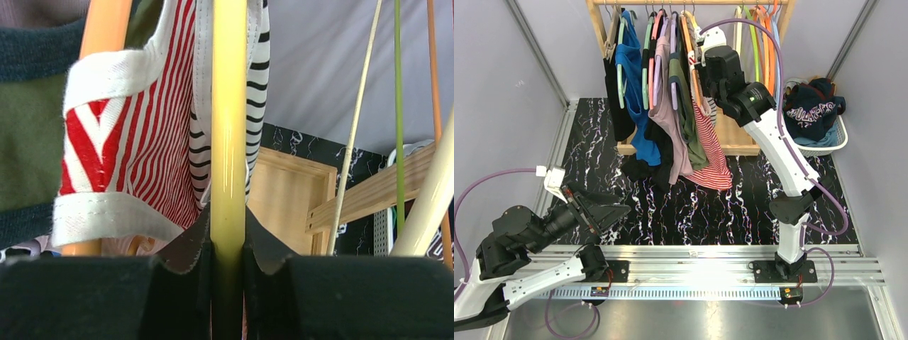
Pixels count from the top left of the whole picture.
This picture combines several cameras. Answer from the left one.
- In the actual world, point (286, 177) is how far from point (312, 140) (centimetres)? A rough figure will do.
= 13
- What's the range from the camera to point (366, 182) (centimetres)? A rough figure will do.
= 40
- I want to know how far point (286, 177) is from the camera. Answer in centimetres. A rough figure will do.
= 60
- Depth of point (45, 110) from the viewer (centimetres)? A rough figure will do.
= 10
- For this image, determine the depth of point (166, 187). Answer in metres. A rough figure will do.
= 0.13
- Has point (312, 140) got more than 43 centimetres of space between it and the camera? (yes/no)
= Yes.
